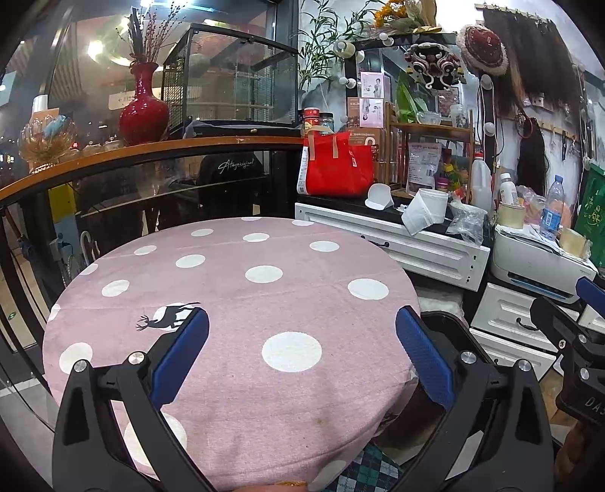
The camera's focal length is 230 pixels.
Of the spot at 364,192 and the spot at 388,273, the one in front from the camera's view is the spot at 388,273.
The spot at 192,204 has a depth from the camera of 135.5 cm.
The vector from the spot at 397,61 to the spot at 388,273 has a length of 110.6 cm.
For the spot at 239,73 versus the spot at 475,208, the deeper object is the spot at 239,73.
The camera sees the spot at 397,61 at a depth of 83.0 cm.
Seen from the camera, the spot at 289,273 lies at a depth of 43.9 cm.
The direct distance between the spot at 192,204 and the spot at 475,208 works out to 147.8 cm.
